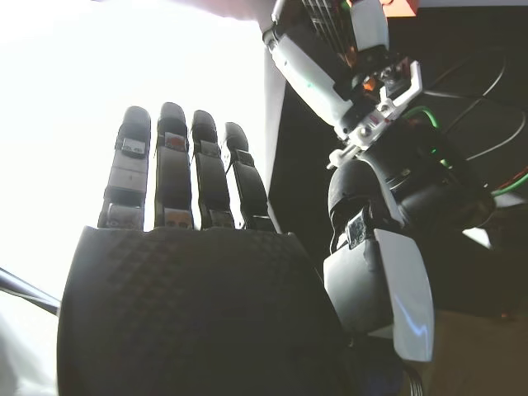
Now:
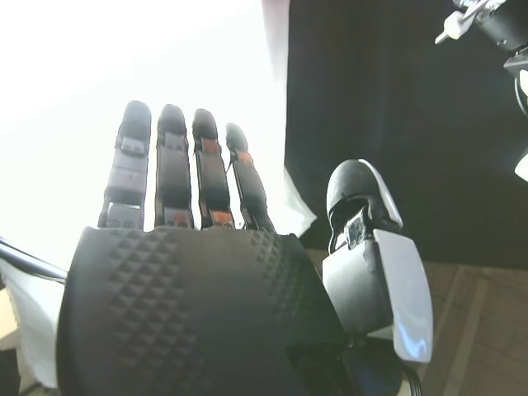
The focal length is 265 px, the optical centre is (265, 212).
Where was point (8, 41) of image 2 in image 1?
[20, 49]
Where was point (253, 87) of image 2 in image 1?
[249, 121]
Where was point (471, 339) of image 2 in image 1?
[427, 380]
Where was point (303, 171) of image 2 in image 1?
[285, 204]
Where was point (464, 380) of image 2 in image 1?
out of view
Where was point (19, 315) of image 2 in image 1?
out of view
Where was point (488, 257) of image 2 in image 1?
[448, 303]
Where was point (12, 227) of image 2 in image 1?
out of view
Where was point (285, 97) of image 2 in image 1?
[276, 134]
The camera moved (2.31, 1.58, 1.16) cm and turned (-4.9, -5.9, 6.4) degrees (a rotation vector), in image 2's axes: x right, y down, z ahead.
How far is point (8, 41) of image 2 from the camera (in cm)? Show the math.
In image 1: (20, 49)
Lens distortion: too large to triangulate
Depth by eye ≈ 26.4 cm
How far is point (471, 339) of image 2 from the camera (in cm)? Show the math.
In image 1: (427, 380)
Lens distortion: too large to triangulate
Depth by eye ≈ 158.3 cm
